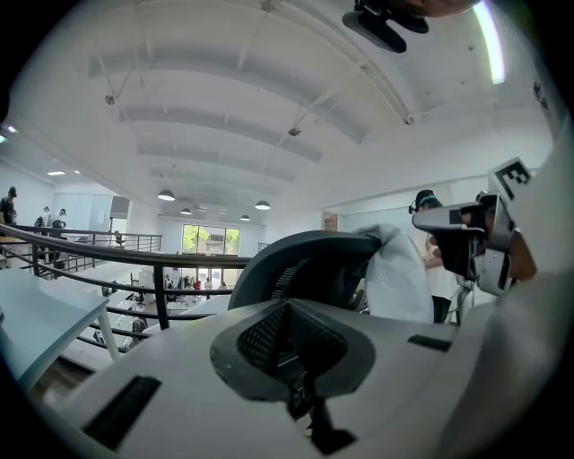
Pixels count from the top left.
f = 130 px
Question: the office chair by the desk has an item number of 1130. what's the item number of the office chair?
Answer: the office chair's item number is 1130.

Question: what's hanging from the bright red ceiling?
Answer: the ceiling is white; lamps hang from it

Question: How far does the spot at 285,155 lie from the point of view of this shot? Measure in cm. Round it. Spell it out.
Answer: Three hundred eighty-one centimetres.

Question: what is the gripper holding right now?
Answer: nothing that i can see

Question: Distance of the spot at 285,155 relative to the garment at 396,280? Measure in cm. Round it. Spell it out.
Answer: Four hundred thirty-five centimetres.

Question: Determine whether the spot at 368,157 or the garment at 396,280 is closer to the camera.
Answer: The garment at 396,280.

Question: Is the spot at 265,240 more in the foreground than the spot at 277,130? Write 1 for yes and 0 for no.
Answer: 0

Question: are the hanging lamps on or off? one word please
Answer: on

